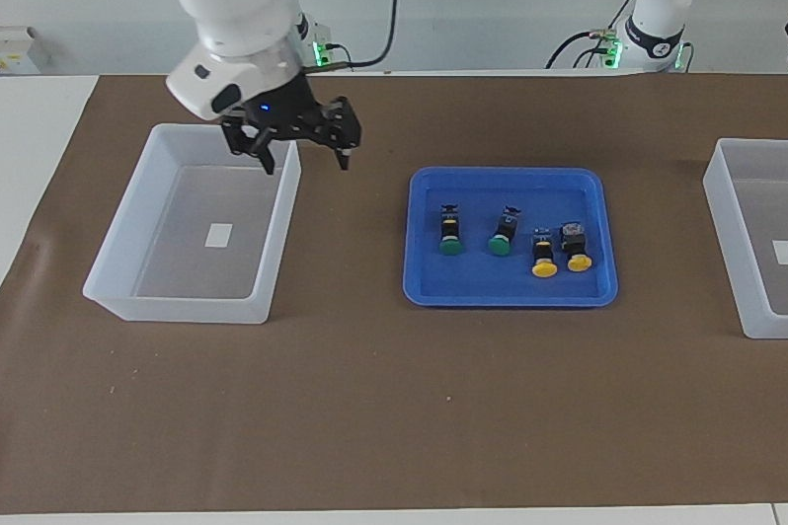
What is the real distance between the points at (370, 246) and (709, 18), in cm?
147.3
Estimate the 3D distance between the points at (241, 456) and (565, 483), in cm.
43.2
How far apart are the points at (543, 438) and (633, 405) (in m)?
0.138
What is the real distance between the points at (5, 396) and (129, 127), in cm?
50.3
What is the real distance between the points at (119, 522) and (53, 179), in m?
0.610
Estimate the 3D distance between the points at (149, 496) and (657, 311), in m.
0.753
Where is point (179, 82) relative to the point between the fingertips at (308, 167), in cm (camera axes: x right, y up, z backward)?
-7.5, 7.3, 18.1
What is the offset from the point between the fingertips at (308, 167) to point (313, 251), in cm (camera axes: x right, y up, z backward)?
-5.6, -12.8, -23.9
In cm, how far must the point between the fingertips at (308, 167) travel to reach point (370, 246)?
27.9
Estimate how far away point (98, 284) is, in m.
0.864
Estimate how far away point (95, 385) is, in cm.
85.9
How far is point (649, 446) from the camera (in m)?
0.828
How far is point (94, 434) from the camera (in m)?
0.822
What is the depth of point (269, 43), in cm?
55.7
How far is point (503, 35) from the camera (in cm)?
196.4
